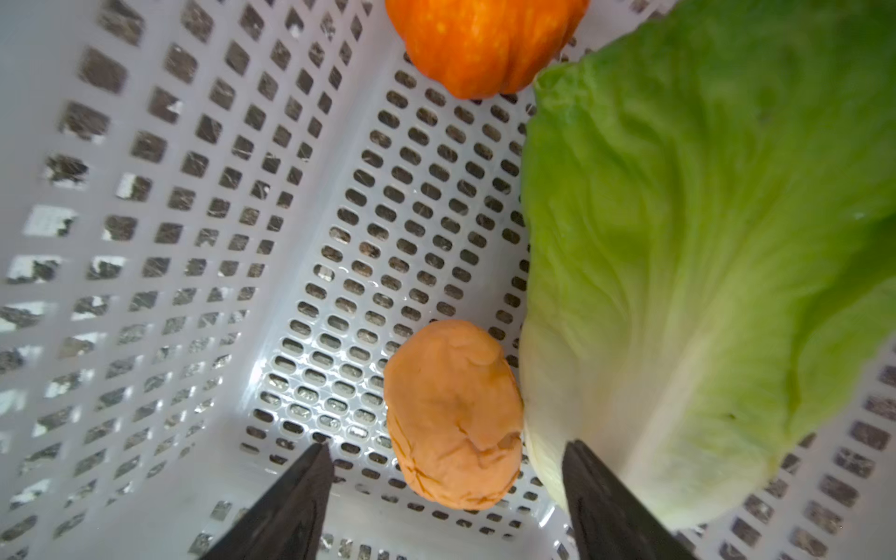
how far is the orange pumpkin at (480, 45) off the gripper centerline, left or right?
right: 1.4 centimetres
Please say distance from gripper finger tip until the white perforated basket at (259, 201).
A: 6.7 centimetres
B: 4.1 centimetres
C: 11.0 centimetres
C
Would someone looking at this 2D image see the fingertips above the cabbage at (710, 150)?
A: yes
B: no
B
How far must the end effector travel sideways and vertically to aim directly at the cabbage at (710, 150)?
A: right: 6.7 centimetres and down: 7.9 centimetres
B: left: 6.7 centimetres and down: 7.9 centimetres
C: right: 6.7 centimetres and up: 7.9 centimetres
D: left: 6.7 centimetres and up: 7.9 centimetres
C
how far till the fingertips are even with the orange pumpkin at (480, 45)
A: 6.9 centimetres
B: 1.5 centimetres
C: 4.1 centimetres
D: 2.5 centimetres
A
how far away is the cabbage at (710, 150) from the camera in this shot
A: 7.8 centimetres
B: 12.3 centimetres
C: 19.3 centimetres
A
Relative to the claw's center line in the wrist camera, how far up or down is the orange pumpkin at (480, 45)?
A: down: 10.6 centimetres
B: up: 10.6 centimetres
B
